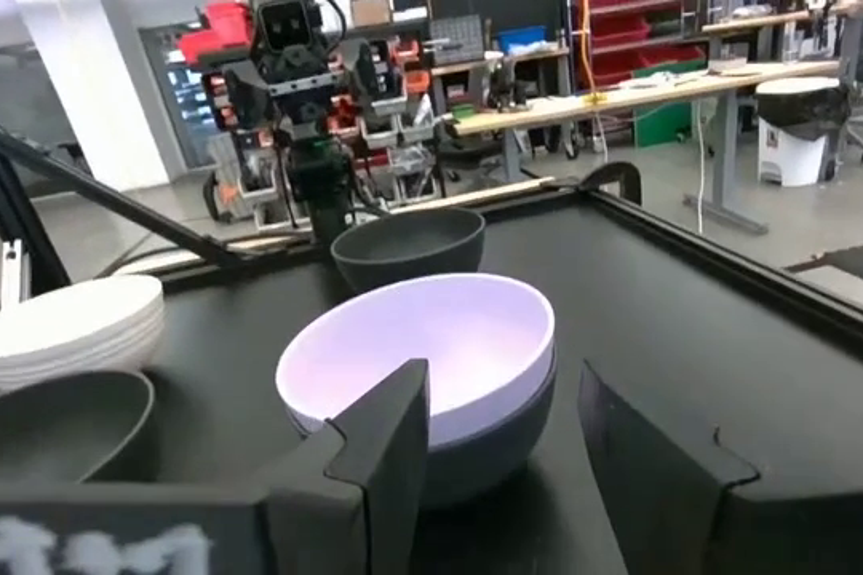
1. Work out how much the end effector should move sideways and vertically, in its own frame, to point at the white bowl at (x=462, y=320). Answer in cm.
The gripper should go 0.5 centimeters left and 8.0 centimeters down.
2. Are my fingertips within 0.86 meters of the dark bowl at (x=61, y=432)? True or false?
true
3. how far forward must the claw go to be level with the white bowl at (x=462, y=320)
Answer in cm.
20.8 centimeters more.
